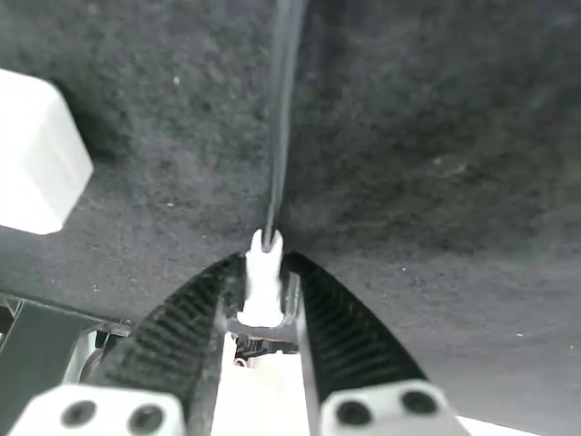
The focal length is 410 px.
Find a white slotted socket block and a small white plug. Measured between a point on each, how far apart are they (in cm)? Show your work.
White slotted socket block: pixel (45, 161), depth ≈ 7.8 cm
Small white plug: pixel (260, 262), depth ≈ 11.7 cm
Gap in the image plane ≈ 4.5 cm
Depth gap = 11.7 - 7.8 = 3.9 cm
Straight-line distance = √(gap in the image plane² + depth gap²) = √(4.5² + 3.9²) = 6.0 cm
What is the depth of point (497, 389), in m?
0.242
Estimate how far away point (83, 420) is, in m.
0.073
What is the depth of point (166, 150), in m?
0.092
